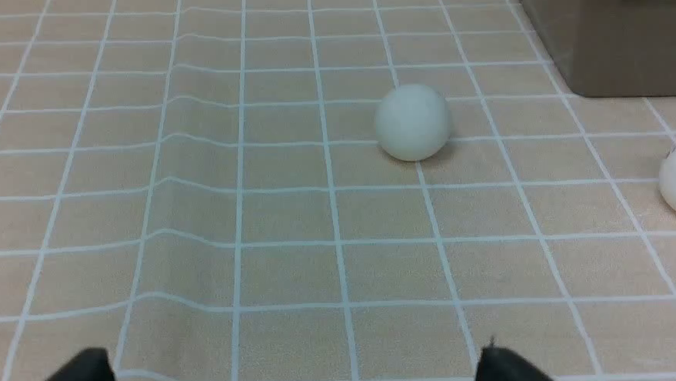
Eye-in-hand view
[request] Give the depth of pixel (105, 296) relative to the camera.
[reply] Roughly 295 millimeters.
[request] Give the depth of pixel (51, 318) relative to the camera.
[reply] Roughly 285 millimeters.
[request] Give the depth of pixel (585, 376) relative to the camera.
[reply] Roughly 281 millimeters.
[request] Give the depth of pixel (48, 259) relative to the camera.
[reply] Roughly 310 millimeters.
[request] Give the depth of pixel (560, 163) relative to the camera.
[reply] Roughly 384 millimeters.
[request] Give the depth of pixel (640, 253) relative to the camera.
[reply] Roughly 335 millimeters.
